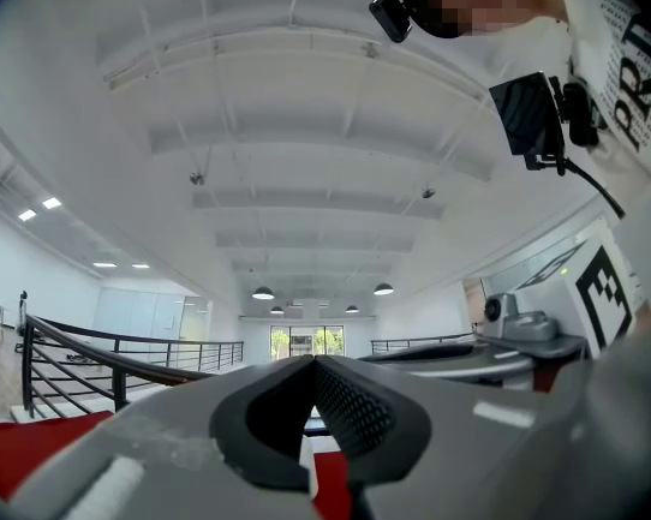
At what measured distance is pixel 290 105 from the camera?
1.69 m

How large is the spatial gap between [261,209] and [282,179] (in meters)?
0.79

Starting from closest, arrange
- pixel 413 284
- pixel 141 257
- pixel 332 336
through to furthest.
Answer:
pixel 141 257
pixel 413 284
pixel 332 336

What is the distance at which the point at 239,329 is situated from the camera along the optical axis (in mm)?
6292

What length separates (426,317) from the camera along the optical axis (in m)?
4.57

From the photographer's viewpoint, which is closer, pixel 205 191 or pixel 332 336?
pixel 205 191

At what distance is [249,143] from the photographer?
6.328ft

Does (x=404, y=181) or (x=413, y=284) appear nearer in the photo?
(x=404, y=181)

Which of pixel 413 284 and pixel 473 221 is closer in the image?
pixel 473 221

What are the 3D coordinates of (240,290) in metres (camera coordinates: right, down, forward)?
(-3.140, 1.129, 6.235)

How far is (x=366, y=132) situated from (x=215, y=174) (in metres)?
2.40

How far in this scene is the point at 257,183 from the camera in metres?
2.83

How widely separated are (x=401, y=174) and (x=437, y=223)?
6.331ft

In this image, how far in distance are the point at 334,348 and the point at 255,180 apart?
6.44 m

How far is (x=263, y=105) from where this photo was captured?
5.368ft

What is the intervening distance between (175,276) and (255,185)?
7.461 ft

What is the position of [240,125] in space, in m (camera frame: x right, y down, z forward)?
(-1.031, -1.710, 1.818)

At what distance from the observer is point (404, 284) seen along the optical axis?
5.48 m

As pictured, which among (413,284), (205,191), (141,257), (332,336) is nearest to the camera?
(141,257)

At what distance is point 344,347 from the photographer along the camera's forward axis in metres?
6.52

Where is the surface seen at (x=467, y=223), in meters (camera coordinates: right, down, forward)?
(2.881, -0.723, 3.160)

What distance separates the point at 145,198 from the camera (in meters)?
1.78

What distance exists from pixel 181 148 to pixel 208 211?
1689 millimetres
